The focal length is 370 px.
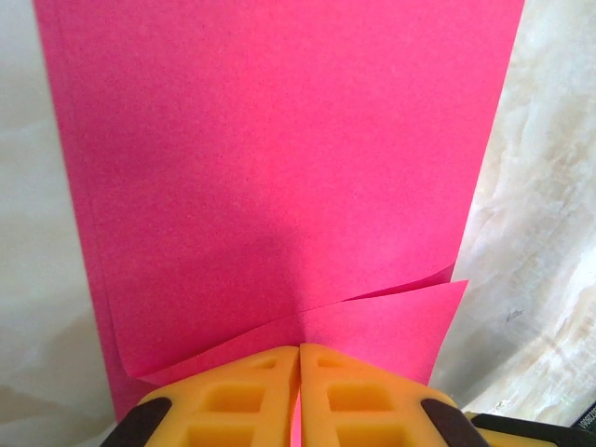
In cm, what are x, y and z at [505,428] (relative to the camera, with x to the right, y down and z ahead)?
(7.0, 6.6, 11.9)

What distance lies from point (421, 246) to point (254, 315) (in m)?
0.05

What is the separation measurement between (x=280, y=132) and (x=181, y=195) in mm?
21

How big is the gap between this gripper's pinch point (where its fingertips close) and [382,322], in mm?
29

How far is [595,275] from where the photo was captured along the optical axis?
202 mm

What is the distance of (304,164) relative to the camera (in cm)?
7.2

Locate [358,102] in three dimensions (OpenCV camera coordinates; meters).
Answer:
(0.013, -0.025, 0.073)

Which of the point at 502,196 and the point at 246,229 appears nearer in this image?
the point at 246,229

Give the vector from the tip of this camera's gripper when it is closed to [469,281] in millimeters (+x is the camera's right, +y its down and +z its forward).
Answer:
(61, -15, 33)

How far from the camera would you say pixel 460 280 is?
0.12 metres

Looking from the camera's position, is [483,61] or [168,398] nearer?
[168,398]

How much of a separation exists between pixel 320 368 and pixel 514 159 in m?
0.09

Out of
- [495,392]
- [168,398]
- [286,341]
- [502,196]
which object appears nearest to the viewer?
[168,398]

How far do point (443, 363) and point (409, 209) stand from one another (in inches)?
3.08

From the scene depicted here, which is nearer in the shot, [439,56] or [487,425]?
[439,56]

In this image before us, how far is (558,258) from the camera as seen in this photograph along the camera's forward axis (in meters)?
0.16

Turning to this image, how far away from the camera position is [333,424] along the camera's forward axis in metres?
0.06

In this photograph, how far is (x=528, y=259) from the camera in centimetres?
14.6

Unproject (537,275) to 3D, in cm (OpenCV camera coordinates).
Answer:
(10.7, 2.1, 15.8)

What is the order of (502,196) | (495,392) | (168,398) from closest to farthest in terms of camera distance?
(168,398)
(502,196)
(495,392)

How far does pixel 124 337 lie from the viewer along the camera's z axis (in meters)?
0.07

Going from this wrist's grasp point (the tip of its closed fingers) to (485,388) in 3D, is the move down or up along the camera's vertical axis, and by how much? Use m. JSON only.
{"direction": "down", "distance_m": 0.044}

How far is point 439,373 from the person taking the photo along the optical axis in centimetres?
14.1

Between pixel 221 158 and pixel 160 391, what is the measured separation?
0.143ft

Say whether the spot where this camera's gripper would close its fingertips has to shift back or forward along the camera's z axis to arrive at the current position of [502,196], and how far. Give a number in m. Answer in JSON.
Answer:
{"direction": "forward", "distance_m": 0.024}

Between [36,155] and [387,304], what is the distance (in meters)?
0.09

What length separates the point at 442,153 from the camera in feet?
0.30
